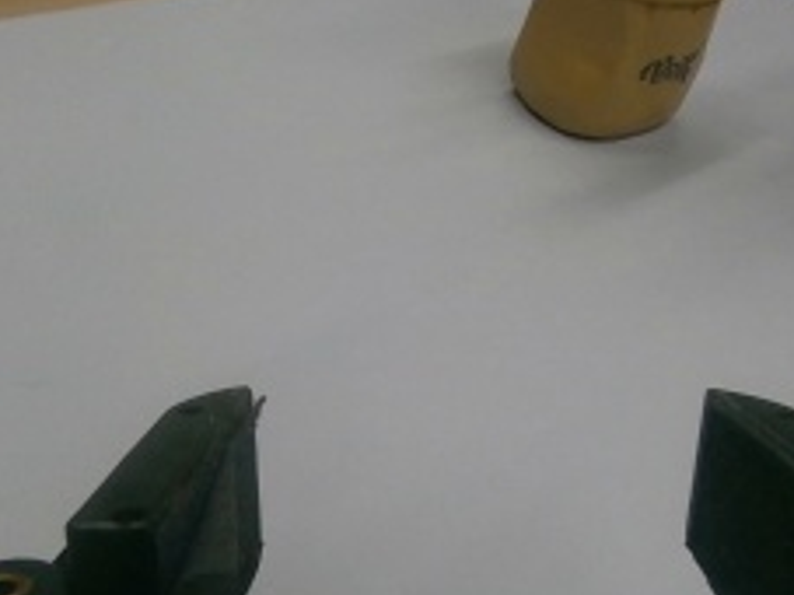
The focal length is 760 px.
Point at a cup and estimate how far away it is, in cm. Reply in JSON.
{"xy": [613, 54], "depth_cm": 31.0}
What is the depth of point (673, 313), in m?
0.269
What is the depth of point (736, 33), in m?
0.458
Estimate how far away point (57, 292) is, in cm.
23.1
